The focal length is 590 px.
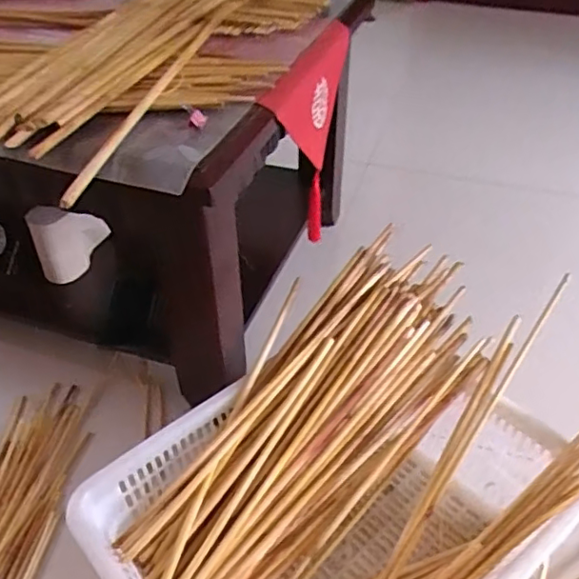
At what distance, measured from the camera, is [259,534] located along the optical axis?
732 mm

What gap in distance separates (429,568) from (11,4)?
1.104 metres

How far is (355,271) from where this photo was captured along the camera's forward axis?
34.09 inches

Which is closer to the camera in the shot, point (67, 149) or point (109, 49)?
point (67, 149)

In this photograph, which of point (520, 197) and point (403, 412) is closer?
point (403, 412)

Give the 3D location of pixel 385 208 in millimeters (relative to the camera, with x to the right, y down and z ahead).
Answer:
(230, -196, 1422)

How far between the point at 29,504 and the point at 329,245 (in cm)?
75.1

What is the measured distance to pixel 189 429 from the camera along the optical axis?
0.764 metres

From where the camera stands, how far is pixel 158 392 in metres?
1.015

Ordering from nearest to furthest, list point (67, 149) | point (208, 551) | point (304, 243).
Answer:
point (67, 149)
point (208, 551)
point (304, 243)

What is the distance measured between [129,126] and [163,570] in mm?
515

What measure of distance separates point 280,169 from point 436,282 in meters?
0.475

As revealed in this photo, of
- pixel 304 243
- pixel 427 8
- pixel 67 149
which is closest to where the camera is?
pixel 67 149

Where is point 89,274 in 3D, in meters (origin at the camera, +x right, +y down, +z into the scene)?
(-0.356, -0.026, 1.049)

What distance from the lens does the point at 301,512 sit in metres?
0.745

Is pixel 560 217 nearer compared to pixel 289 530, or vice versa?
pixel 289 530

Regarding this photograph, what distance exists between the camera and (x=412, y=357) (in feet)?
2.685

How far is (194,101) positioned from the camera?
70.1 centimetres

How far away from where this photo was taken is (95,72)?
2.355 feet

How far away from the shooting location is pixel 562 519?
0.665 meters

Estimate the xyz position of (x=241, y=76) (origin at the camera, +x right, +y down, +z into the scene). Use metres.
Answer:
(-0.060, -0.263, 0.732)

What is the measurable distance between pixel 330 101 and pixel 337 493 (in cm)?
55.6

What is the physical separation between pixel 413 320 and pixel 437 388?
0.100 m
